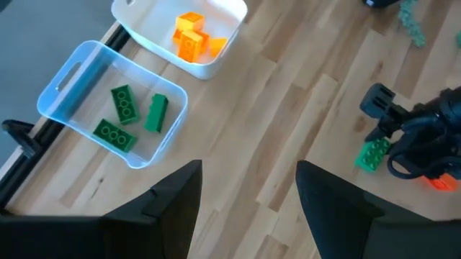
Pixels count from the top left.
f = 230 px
Q1. If this shot were displayed unmirrored, unlike a selfie preview, is the green block located at (108,132) on the left or right of the yellow-orange block located at (191,42)?
A1. left

Q2. With a dark bar growing down from the image's top, would the yellow-orange block located at (191,42) stay uncovered longer than the green block located at (108,132)?
A2. no

Q3. If the image were wrongly displayed as its mirror image, which way would one look from the green block located at (108,132) to find the yellow-orange block located at (191,42), right or left?
A3. left

